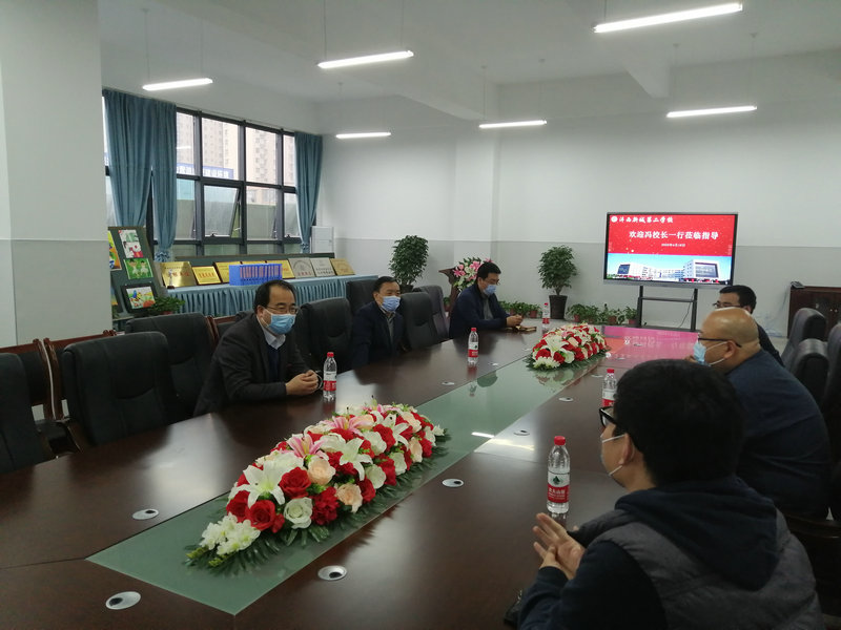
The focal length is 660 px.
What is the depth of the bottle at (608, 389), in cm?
302.2
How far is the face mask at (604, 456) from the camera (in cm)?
130.0
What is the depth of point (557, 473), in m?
1.934
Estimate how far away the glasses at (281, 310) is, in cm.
309.3
